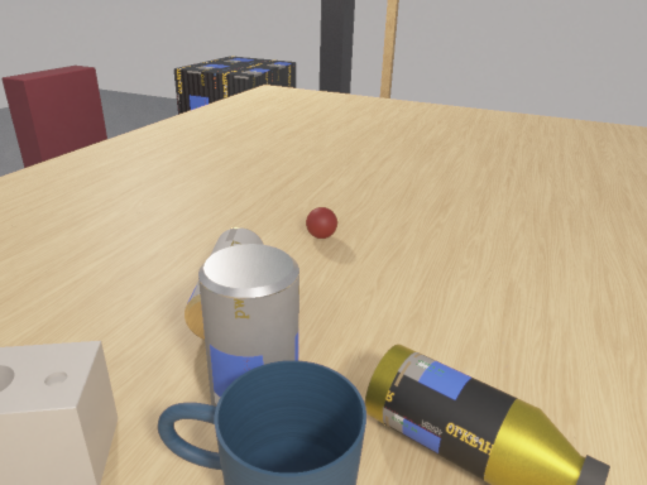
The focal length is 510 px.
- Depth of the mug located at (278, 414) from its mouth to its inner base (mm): 67
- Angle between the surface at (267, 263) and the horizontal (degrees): 0
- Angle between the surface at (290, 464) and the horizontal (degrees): 0
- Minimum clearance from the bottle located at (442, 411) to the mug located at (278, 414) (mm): 28
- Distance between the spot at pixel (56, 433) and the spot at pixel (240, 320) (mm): 122
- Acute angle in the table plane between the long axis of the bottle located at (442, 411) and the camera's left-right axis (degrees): 37
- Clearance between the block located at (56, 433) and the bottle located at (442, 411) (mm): 176
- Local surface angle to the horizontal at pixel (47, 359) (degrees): 0
